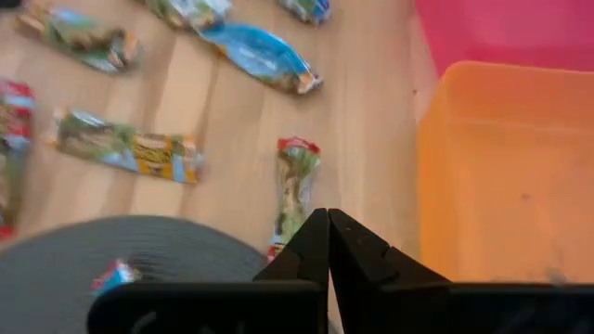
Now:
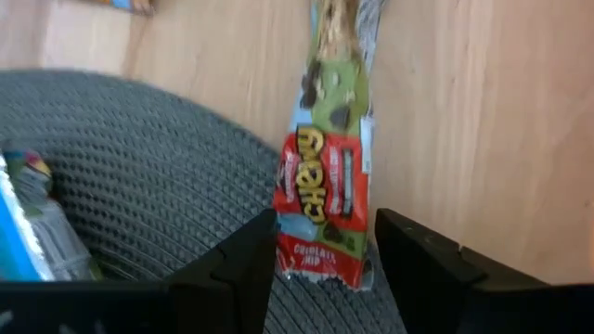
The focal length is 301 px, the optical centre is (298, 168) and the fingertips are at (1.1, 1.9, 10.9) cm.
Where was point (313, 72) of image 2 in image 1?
[280, 219]
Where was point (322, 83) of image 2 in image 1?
[286, 224]
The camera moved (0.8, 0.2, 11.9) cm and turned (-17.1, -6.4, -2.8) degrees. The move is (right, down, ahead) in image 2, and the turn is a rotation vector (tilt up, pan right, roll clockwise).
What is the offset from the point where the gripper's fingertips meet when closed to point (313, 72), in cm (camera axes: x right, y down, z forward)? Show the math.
Same point in image 1: (280, 219)
Lens distortion: small
Corrected for the turn = (280, 219) rotated by (17.1, 6.4, 2.8) degrees = (314, 128)
Disparity in y = 128 - 72 = 56 px
Pixels from centre = 128 - 168 = -40 px
Depth = (focal length · move down - pixels from centre · move ahead) / disparity = (301 · 0.2 - (-40) · 11.9) / 56 = (60.2 - (-476)) / 56 = 536.2 / 56 = 9.6 cm
Right of the camera = (x - centre x) · depth / focal length = (313 - 298) · 9.6 / 301 = 0.5 cm
Down from the camera = (y - centre y) · depth / focal length = (72 - 168) · 9.6 / 301 = -3.1 cm
Offset = (right, down, depth) - fingertips = (0.5, -3.1, 9.6) - (1.1, 1.9, 10.9) = (-0.6, -5.0, -1.3) cm
Between the fingers? no
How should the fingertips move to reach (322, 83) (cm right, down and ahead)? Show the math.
Same point in image 1: (286, 224)
Lens distortion: small
Corrected for the turn = (286, 224) rotated by (17.1, 6.4, 2.8) degrees = (319, 134)
Disparity in y = 134 - 83 = 51 px
Pixels from centre = 134 - 168 = -34 px
Depth = (focal length · move down - pixels from centre · move ahead) / disparity = (301 · 0.2 - (-34) · 11.9) / 51 = (60.2 - (-404.6)) / 51 = 464.8 / 51 = 9.1 cm
Right of the camera = (x - centre x) · depth / focal length = (322 - 298) · 9.1 / 301 = 0.7 cm
Down from the camera = (y - centre y) · depth / focal length = (83 - 168) · 9.1 / 301 = -2.6 cm
Offset = (right, down, depth) - fingertips = (0.7, -2.6, 9.1) - (1.1, 1.9, 10.9) = (-0.4, -4.5, -1.8) cm
Between the fingers? no
